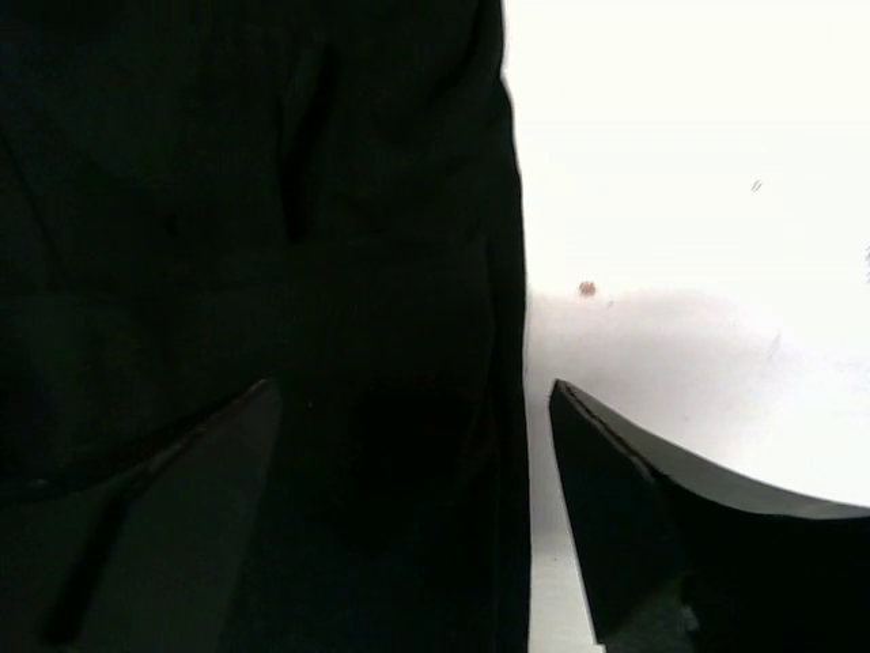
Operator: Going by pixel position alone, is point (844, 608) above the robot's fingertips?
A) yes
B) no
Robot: B)
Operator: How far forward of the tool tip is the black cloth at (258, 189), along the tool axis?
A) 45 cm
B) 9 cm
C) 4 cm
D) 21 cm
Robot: B)
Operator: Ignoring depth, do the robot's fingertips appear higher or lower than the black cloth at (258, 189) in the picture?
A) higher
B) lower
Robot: B)
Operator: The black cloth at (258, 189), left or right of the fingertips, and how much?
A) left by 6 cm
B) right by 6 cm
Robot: A)
